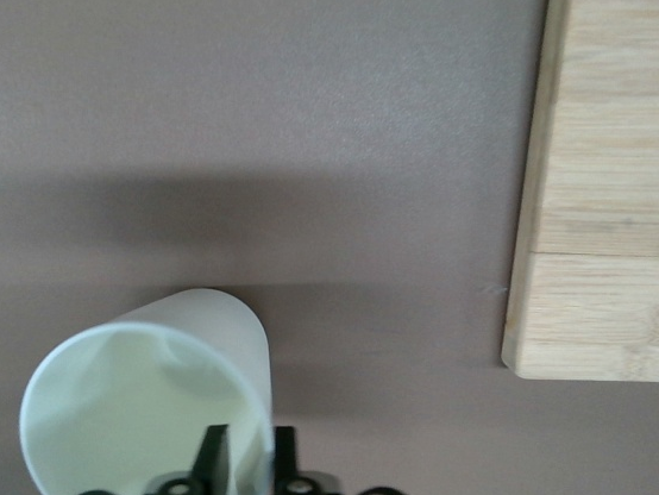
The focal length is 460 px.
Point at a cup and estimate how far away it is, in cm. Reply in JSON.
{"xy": [120, 402], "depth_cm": 18.2}
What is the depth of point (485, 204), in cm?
19.0
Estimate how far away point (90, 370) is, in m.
0.163
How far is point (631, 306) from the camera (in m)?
0.185
